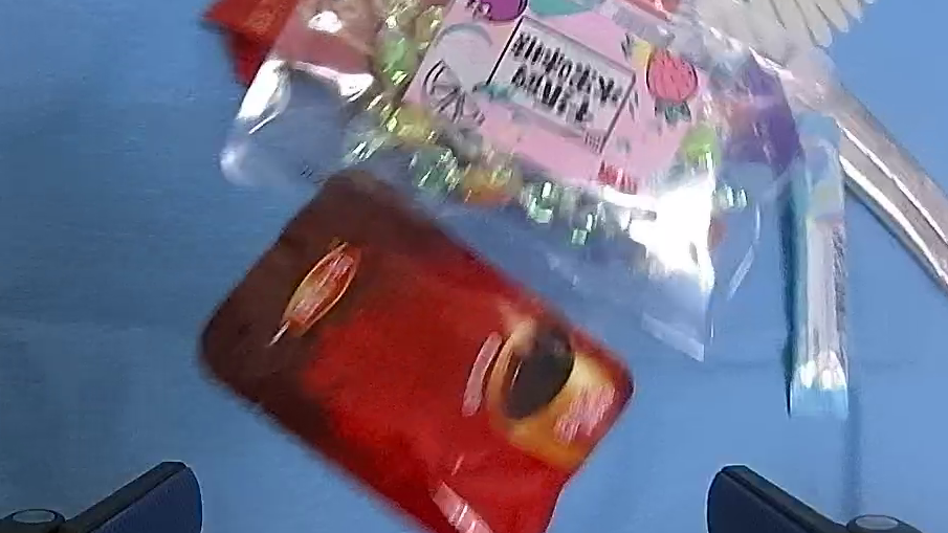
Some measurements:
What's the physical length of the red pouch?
~110 millimeters

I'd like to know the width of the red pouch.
~74 millimeters

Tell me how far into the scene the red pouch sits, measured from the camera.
~215 millimeters

